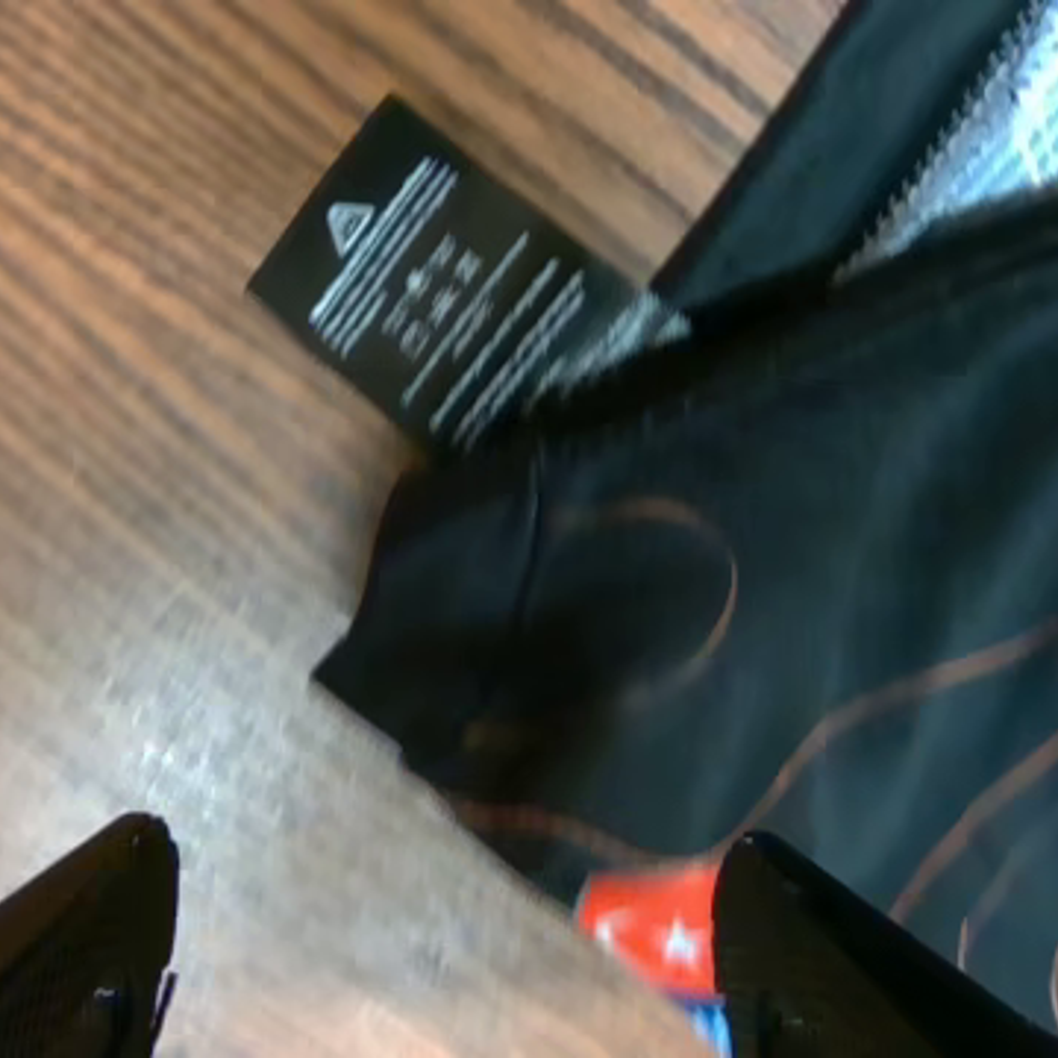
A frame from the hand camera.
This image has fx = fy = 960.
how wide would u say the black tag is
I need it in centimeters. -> 3.7
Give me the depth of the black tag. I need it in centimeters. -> 11.7
